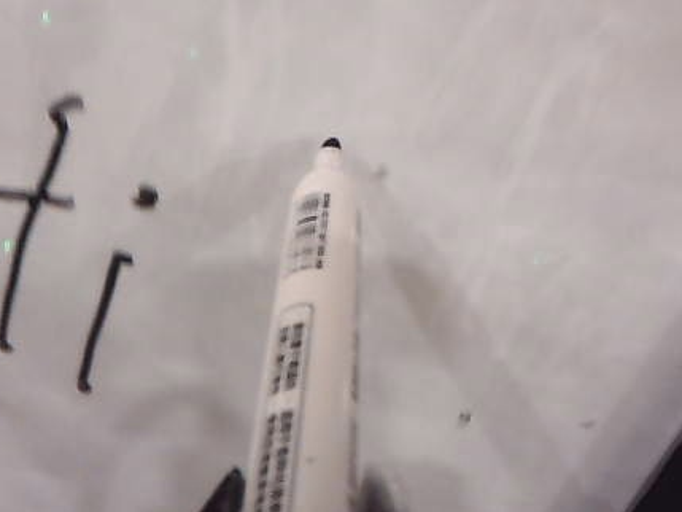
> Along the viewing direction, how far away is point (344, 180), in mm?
153
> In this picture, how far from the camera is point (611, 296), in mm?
176
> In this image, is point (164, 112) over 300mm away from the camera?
No
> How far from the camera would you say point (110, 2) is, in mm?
175
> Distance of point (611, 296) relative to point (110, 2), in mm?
142
